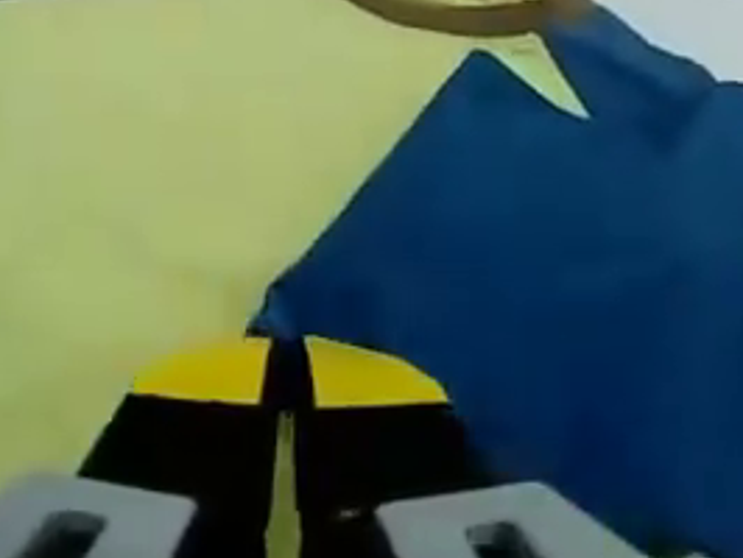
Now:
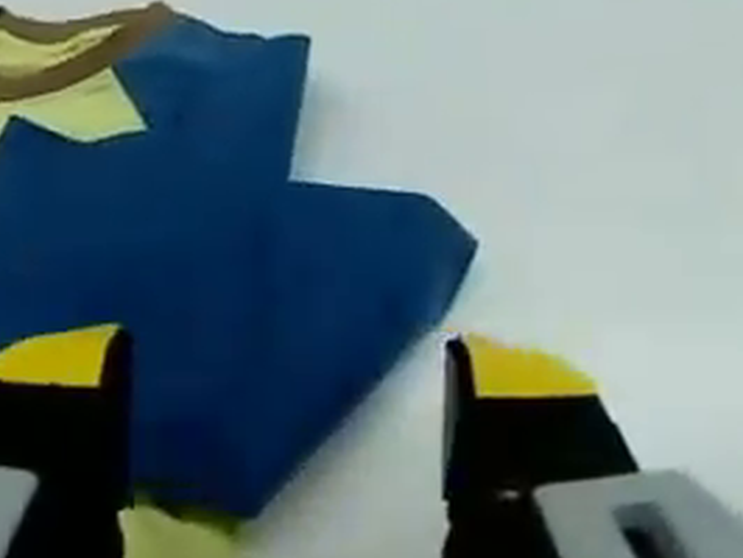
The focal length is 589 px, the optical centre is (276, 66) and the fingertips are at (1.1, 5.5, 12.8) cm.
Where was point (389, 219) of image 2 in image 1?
out of view
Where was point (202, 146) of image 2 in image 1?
[676, 160]
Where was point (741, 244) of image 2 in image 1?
out of view
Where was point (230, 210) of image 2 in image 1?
[704, 236]
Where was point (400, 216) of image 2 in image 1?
out of view
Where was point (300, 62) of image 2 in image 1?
out of view
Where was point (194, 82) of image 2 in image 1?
[642, 88]
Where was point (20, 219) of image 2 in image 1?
[472, 164]
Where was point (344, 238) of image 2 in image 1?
out of view
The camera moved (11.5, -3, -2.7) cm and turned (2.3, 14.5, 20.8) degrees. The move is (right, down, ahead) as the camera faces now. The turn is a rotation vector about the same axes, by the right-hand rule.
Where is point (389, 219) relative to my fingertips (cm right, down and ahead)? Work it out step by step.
Same point in image 1: out of view, so can't triangulate
Depth ≈ 15.6 cm
Right of the camera ≈ 3.1 cm
Down from the camera ≈ 4.2 cm
From the fingertips = (right, down, depth) - fingertips = (3.1, 4.2, 15.6) - (1.1, 5.5, 12.8) = (2.0, -1.3, 2.8) cm
Between the fingers? no
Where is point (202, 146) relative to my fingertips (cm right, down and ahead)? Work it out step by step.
Same point in image 1: (676, 160)
Lens distortion: too large to triangulate
Depth ≈ 19.8 cm
Right of the camera = (x - centre x) × depth / focal length = (202 - 276) × 19.8 / 589 = -2.5 cm
Down from the camera = (y - centre y) × depth / focal length = (146 - 66) × 19.8 / 589 = 2.7 cm
From the fingertips = (right, down, depth) - fingertips = (-2.5, 2.7, 19.8) - (1.1, 5.5, 12.8) = (-3.6, -2.8, 7.0) cm
Between the fingers? no
